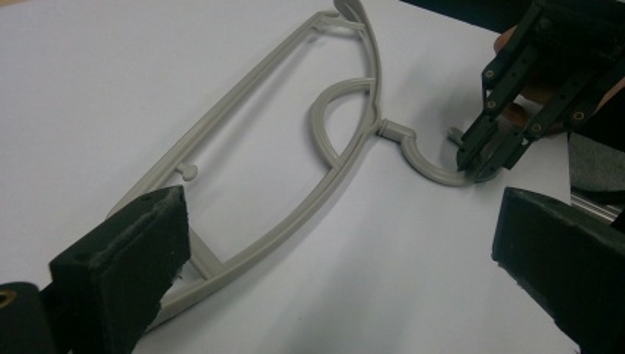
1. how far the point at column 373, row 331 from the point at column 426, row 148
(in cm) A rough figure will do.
about 15 cm
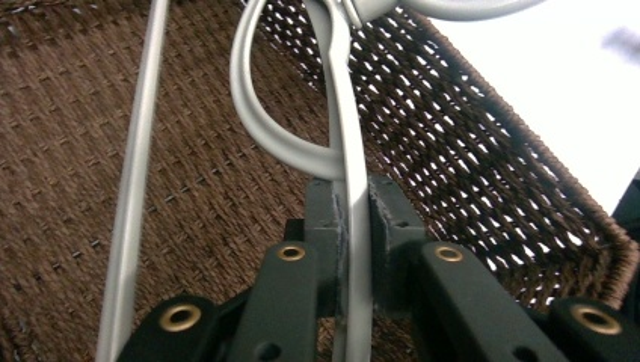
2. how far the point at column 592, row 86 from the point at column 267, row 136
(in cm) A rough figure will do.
about 48 cm
